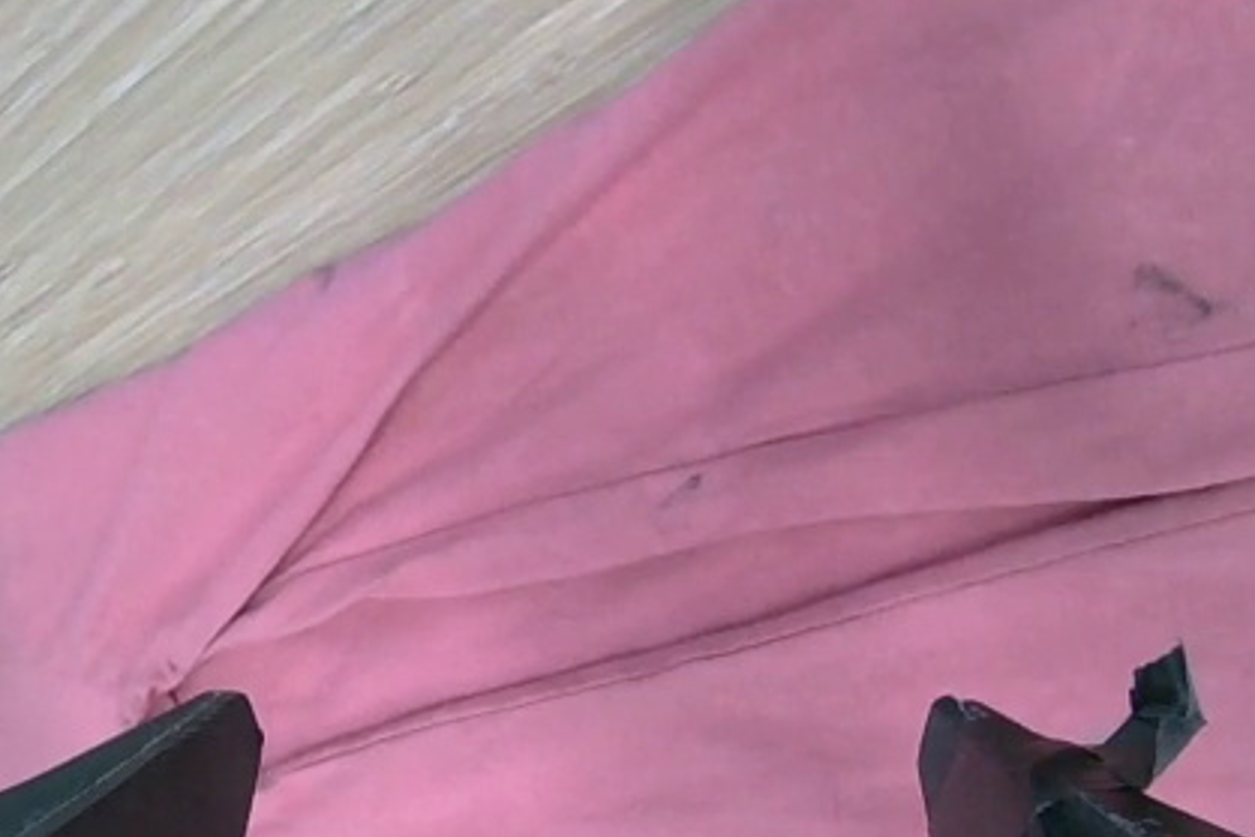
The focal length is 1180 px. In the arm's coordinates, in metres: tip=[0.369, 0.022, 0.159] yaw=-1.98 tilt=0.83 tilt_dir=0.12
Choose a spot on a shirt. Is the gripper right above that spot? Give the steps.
Shirt: at (842, 457)
Spot straight below the gripper: (893, 559)
Offset right in the picture: about -0.013 m
Offset up in the picture: about 0.024 m
Picture right, in the arm's axes = (cos(yaw), sin(yaw)) = (cos(-1.98), sin(-1.98)) = (-0.398, -0.917)
Picture up, in the arm's axes = (-sin(yaw), cos(yaw)) = (0.917, -0.398)
Move = offset right * picture right + offset up * picture up = -0.013 * (-0.398, -0.917) + 0.024 * (0.917, -0.398) = (0.027, 0.002) m
Goal = tip + move = (0.369, 0.022) + (0.027, 0.002) = (0.396, 0.024) m
Length of the move = sqrt(0.027^2 + 0.002^2) = 0.027 m
Lined up (within 0.02 m)? 0.027 >= 0.02, so no
